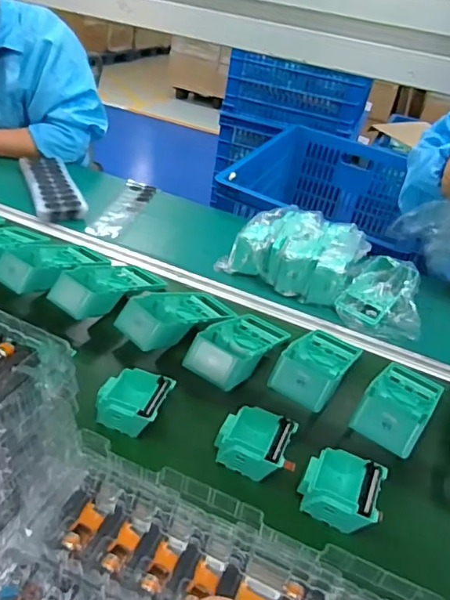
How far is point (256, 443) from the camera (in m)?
0.569
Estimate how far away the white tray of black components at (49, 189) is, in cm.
108.2
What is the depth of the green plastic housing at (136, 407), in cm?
61.7
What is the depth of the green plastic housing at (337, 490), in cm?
55.3
